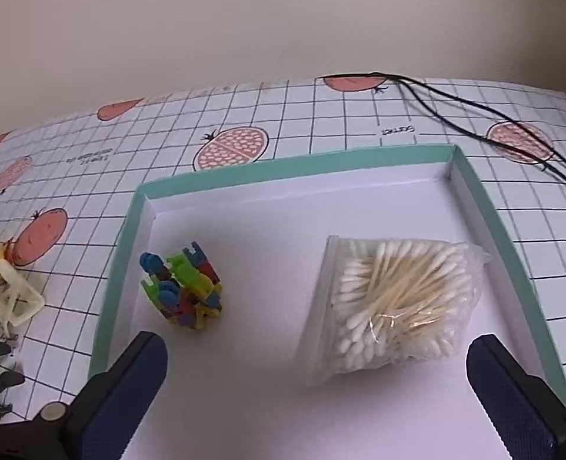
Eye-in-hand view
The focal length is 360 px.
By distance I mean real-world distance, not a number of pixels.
As the crow flies, the spot at (270, 169) to the spot at (500, 379) is 0.198 meters.
The spot at (270, 169) is at a depth of 0.244 meters.
Seen from the camera, the spot at (328, 262) lies at a depth of 0.214 meters.
The photo places the spot at (359, 173) at a depth of 0.245 meters.
The real-world distance between the spot at (359, 173) and the spot at (321, 150) is approximately 0.056 meters.
